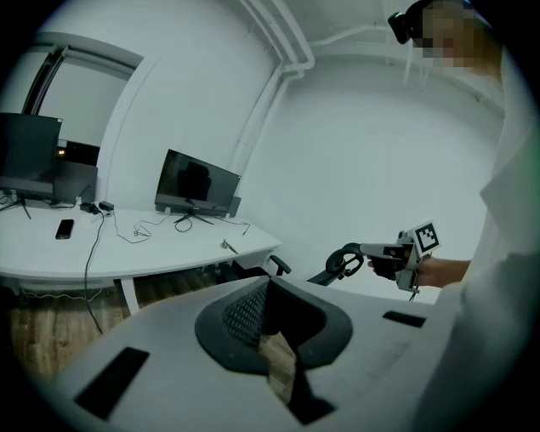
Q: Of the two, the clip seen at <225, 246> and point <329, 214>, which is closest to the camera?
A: clip seen at <225, 246>
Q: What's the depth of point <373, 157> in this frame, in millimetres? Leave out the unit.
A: 958
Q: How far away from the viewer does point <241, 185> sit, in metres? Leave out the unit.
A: 1.396
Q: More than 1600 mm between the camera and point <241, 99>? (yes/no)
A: no
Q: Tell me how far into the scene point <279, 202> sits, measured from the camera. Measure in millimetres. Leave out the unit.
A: 1429
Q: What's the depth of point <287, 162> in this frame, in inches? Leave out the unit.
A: 55.2
